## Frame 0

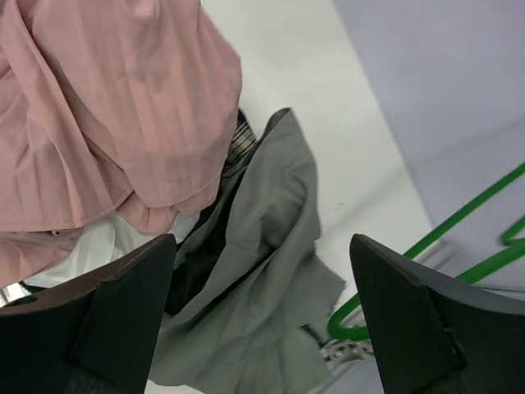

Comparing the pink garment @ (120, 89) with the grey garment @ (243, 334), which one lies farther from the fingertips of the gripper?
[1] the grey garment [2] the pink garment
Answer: 1
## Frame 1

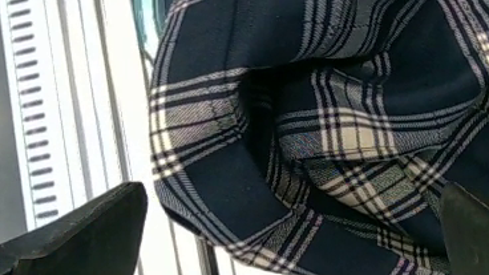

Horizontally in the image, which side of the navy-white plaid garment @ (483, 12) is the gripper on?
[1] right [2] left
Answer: 2
